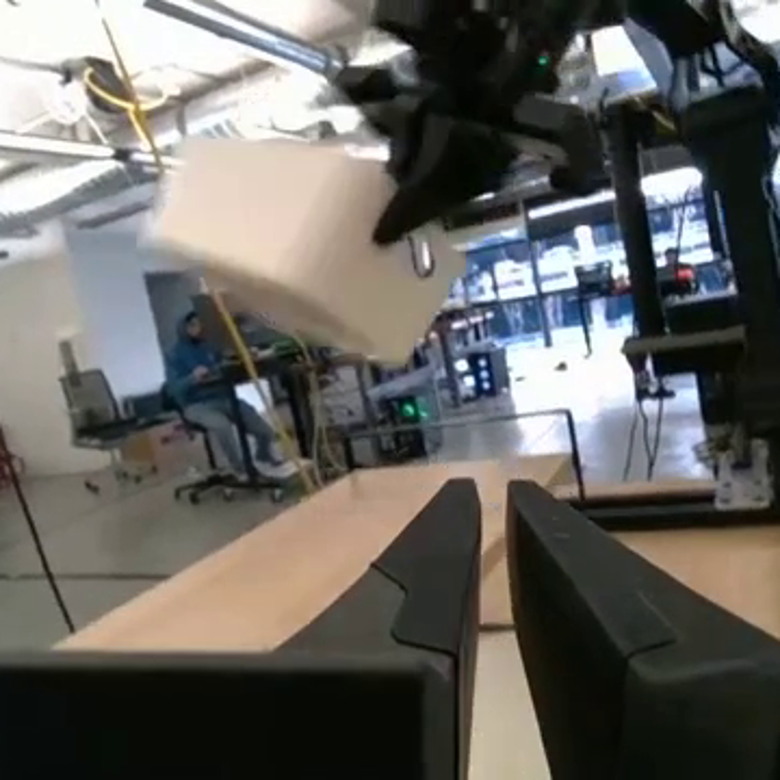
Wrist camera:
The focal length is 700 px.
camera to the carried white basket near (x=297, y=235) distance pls 0.375 metres
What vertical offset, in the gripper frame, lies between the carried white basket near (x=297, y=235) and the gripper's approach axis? Up by 0.009 metres
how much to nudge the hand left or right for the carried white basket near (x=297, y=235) Left by 0.076 metres
